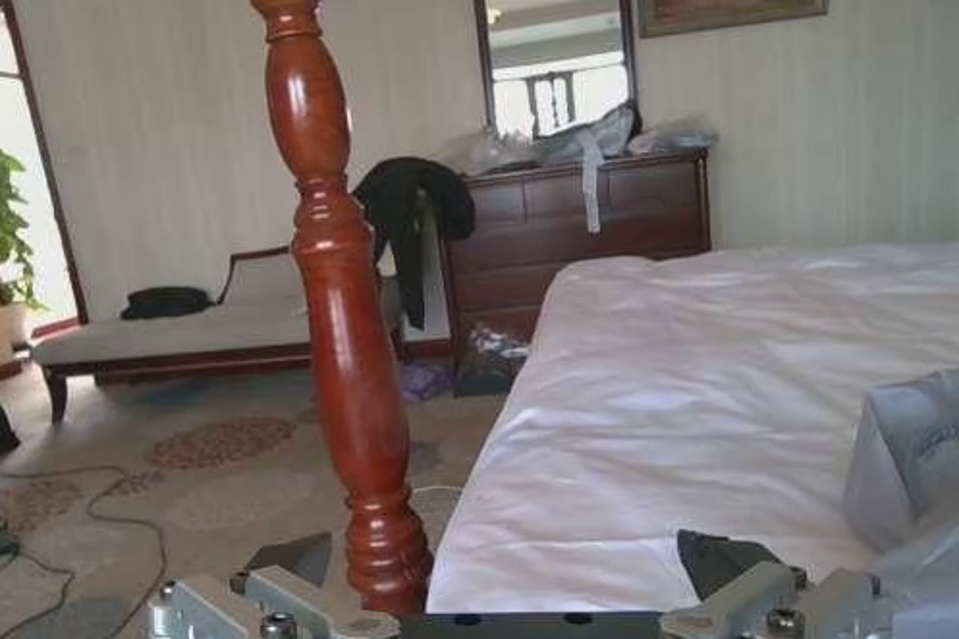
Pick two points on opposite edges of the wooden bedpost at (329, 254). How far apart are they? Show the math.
Actual size ~ 7.7 cm
Opposite edges: (298, 260), (371, 247)
Size in pixels = sqrt((371 - 298)**2 + (260 - 247)**2) = 74 px
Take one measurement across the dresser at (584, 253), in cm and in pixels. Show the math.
Actual size ~ 114.2 cm
Opposite edges: (445, 271), (709, 238)
Size in pixels = sqrt((709 - 445)**2 + (271 - 238)**2) = 266 px
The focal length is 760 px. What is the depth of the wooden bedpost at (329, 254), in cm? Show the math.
Depth = focal length * actual size / size in pixels = 760 * 7.7 / 74 = 79.1 cm
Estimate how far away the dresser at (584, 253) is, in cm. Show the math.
Depth = focal length * actual size / size in pixels = 760 * 114.2 / 266 = 326.3 cm
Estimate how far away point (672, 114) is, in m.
3.543
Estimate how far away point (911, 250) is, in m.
1.584
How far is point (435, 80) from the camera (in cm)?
366.7
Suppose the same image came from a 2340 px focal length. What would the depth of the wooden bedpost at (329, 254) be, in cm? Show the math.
Depth = focal length * actual size / size in pixels = 2340 * 7.7 / 74 = 243.5 cm
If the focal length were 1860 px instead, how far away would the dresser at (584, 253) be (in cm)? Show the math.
Depth = focal length * actual size / size in pixels = 1860 * 114.2 / 266 = 798.5 cm
